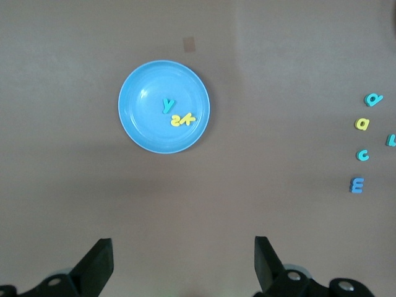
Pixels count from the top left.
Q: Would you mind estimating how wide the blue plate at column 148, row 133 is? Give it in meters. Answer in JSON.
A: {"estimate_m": 0.196}
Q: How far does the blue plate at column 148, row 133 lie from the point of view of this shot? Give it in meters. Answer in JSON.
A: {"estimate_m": 0.543}
